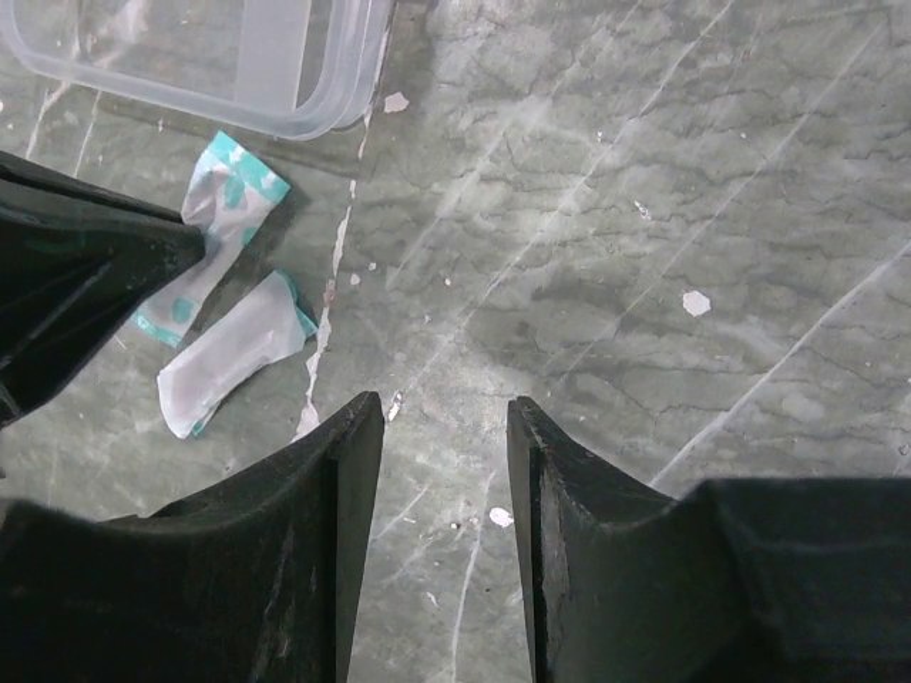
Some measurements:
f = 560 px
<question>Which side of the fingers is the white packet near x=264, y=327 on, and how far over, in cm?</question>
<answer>Lining my fingers up with the white packet near x=264, y=327 takes a sideways move of 7.2 centimetres to the left.</answer>
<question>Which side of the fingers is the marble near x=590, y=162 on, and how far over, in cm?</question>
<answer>Lining my fingers up with the marble near x=590, y=162 takes a sideways move of 3.9 centimetres to the right.</answer>
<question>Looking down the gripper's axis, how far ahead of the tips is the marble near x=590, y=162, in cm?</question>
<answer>Along where the gripper points, the separation between its tips and the marble near x=590, y=162 is 5.9 centimetres.</answer>
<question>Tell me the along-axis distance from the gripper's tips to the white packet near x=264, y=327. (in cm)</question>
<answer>Looking down the gripper's axis, the fingertips are behind the white packet near x=264, y=327 by 5.1 centimetres.</answer>
